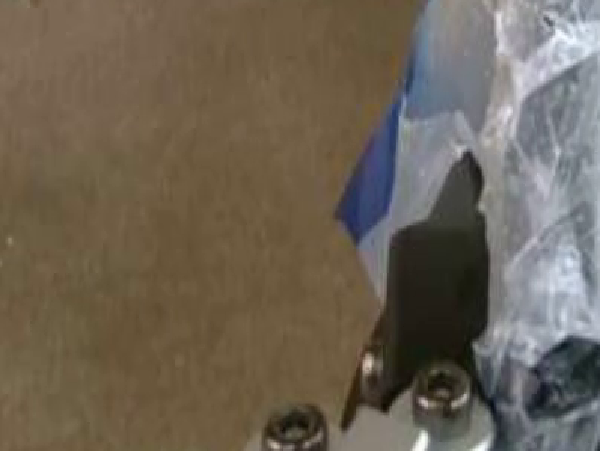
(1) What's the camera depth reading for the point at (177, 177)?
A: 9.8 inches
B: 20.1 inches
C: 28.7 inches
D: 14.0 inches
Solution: C
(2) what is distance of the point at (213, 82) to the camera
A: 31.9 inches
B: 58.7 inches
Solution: A
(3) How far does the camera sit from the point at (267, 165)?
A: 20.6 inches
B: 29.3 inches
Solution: B
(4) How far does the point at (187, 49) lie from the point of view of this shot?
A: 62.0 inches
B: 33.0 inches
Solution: B
